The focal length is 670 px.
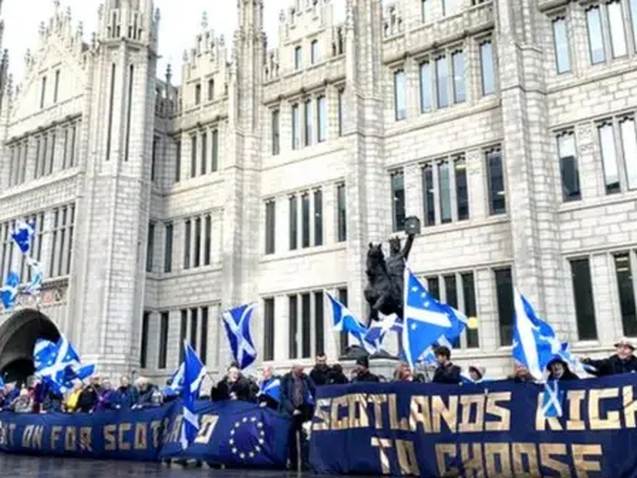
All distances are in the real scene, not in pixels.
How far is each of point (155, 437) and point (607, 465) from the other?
7.91 m

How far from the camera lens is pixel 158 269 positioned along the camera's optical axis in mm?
29010

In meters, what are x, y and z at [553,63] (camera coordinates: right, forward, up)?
(7.28, 21.14, 5.44)

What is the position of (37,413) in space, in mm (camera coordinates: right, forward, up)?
(-6321, 14946, -3921)

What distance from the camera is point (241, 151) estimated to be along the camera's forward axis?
2681 centimetres

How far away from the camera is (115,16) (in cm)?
2952

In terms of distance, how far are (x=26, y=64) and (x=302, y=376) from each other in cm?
2895

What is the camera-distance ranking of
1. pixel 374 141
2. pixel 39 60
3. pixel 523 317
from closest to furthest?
pixel 523 317 < pixel 374 141 < pixel 39 60

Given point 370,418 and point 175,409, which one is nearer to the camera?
point 370,418

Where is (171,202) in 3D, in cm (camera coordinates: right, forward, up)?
(-651, 2953, 160)

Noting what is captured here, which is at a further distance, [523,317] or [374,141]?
[374,141]

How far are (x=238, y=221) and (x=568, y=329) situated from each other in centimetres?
1274

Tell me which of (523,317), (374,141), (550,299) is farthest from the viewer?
(374,141)

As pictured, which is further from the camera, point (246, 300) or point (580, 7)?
point (246, 300)

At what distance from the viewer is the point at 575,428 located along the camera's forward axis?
27.5 ft

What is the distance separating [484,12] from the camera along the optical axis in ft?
73.3

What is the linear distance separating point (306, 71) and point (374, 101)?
12.4ft

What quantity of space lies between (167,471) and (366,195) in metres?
14.2

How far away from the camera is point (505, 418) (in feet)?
29.4

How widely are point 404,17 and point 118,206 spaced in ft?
43.8

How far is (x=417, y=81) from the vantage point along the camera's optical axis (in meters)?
23.8

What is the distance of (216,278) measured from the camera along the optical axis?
26.9 m

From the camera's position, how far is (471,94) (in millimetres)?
22334
